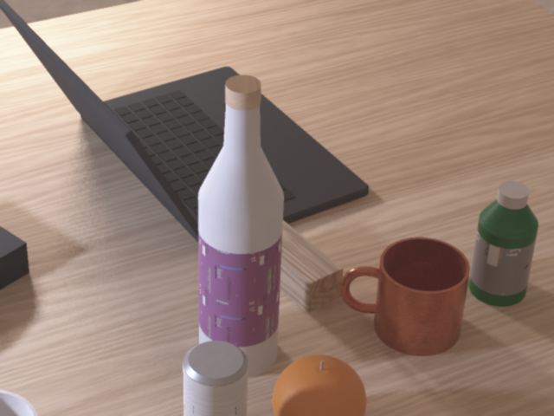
> Please tell me whether the bottle at 504,248 or the laptop at 196,139 is farther from the camera.
the laptop
> Give me the range from the camera to pixel 286,218. Round it. Don't use digits.
one hundred forty-four centimetres
> distance from camera to the mug at 410,308? Round it. Don't use digits.
one hundred twenty-six centimetres
> Between pixel 231,160 and pixel 167,200, how much farther out is the latter? Round it. Don't use digits.
twenty-five centimetres
> Can you tell how far pixel 147,104 is from the camera? Round it. Don't use digits.
one hundred sixty-two centimetres
